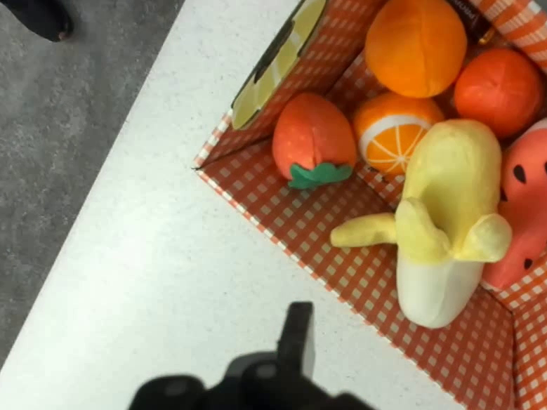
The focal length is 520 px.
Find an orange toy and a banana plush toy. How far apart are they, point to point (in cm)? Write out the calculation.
Orange toy: pixel (415, 50), depth: about 27.0 cm
Banana plush toy: pixel (446, 229), depth: about 28.2 cm
Gap in the image plane: about 9.5 cm
Depth gap = 28.2 - 27.0 = 1.2 cm
Total distance = sqrt(gap in the image plane^2 + depth gap^2) = sqrt(9.5^2 + 1.2^2) = 9.6 cm
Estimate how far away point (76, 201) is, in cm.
154.7
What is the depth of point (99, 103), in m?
1.377
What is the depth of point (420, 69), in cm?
27.4
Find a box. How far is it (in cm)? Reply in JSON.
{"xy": [505, 360], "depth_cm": 35.0}
